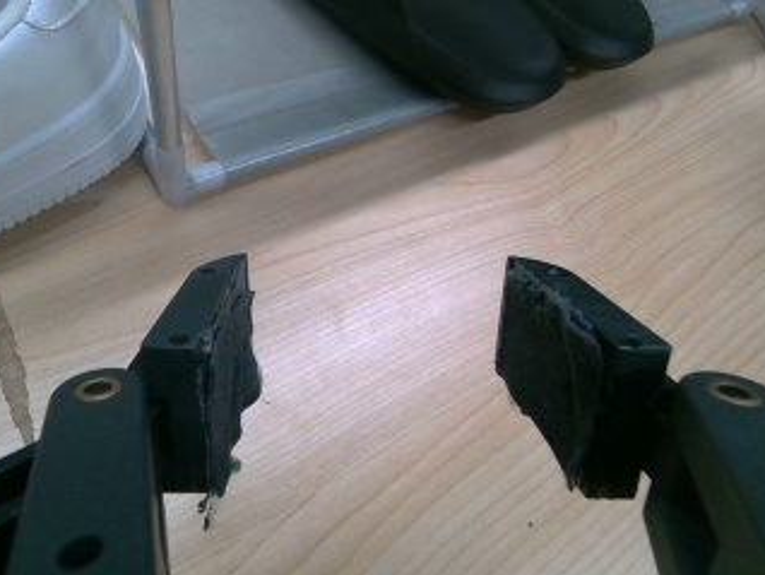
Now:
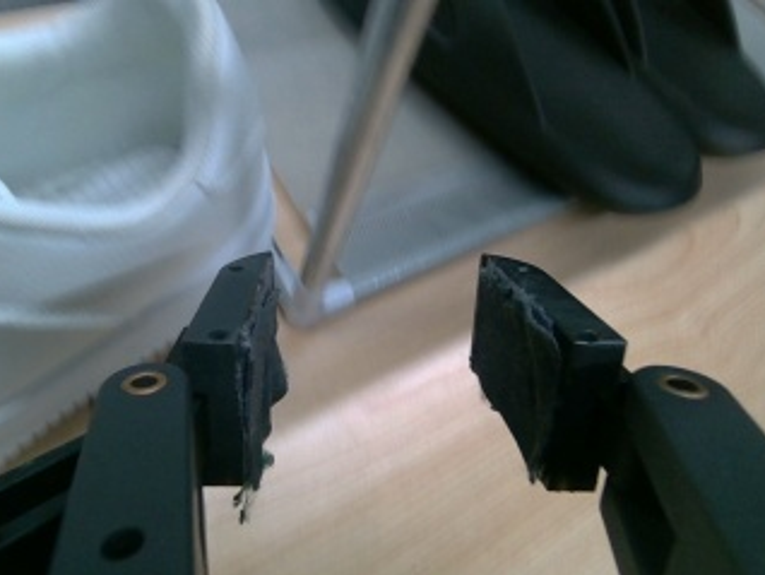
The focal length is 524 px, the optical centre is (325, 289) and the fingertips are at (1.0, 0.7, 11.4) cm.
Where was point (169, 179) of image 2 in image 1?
out of view
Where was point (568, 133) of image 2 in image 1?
[436, 33]
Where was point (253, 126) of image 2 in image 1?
out of view
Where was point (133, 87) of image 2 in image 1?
out of view
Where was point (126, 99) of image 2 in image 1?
out of view
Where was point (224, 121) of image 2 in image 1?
out of view
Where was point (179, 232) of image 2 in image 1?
[13, 64]
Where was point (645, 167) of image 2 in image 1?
[514, 66]
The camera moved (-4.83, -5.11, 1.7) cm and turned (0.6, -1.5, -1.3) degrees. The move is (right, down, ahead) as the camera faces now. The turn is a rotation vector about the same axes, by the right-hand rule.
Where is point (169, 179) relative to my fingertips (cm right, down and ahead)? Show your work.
Same point in image 1: out of view, so can't triangulate
Depth by eye ≈ 13.7 cm
Right of the camera = (x - centre x) * depth / focal length = (169 - 325) * 13.7 / 524 = -4.1 cm
Down from the camera = (y - centre y) * depth / focal length = (179 - 289) * 13.7 / 524 = -2.9 cm
Offset = (right, down, depth) - fingertips = (-4.1, -2.9, 13.7) - (1.0, 0.7, 11.4) = (-5.1, -3.6, 2.3) cm
Would the fingertips close on that exact spot? no
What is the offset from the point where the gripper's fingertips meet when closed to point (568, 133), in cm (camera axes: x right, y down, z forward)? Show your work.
Same point in image 1: (436, 33)
Lens distortion: small
Corrected for the turn = (436, 33) rotated by (-0.6, 1.5, 1.3) degrees = (456, 41)
Shift in x = 456 - 568 = -112 px
Pixels from centre = 456 - 325 = 131 px
Depth = (focal length * move right - pixels from centre * move ahead) / shift = (524 * (-4.83) - 131 * 1.7) / (-112) = (-2530.92 - 222.7) / (-112) = -2753.62 / (-112) = 24.6 cm
Right of the camera = (x - centre x) * depth / focal length = (568 - 325) * 24.6 / 524 = 11.4 cm
Down from the camera = (y - centre y) * depth / focal length = (133 - 289) * 24.6 / 524 = -7.3 cm
Offset = (right, down, depth) - fingertips = (11.4, -7.3, 24.6) - (1.0, 0.7, 11.4) = (10.4, -8.0, 13.2) cm
Would the fingertips close on that exact spot? no
